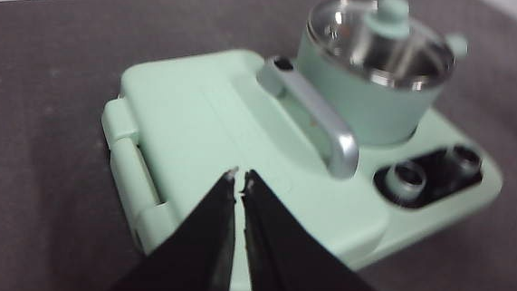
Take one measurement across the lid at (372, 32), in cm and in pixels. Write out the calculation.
Actual size ~ 16.0 cm
Endpoints: (318, 4), (451, 73)
Apparent size = sqrt((451 - 318)**2 + (73 - 4)**2) = 150 px
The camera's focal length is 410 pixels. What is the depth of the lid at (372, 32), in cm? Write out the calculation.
Depth = focal length * actual size / apparent size = 410 * 16.0 / 150 = 43.7 cm
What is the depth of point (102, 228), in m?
0.375
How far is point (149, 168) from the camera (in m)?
0.347
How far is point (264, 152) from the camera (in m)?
0.363
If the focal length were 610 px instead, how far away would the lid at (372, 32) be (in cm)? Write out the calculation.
Depth = focal length * actual size / apparent size = 610 * 16.0 / 150 = 65.1 cm
